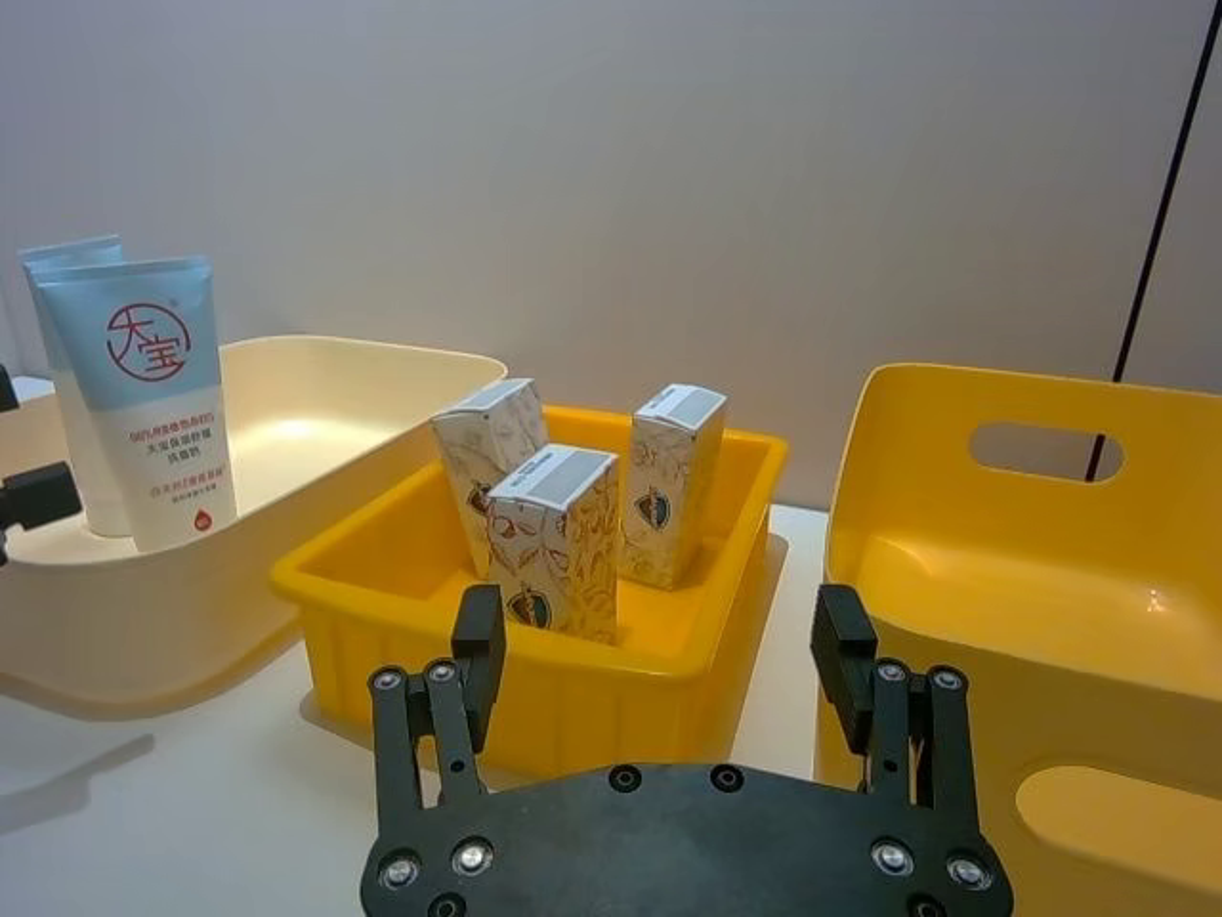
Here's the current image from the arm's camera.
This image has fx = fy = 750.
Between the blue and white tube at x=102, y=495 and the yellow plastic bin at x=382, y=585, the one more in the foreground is the yellow plastic bin.
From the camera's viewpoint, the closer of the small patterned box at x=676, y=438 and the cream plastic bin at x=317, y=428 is the small patterned box.
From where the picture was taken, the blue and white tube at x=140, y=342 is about 36.0 cm away.
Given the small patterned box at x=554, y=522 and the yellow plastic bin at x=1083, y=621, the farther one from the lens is the yellow plastic bin.
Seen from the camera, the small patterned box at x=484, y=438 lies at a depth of 38.4 cm.
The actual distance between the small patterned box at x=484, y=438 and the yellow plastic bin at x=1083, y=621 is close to 33.9 cm.
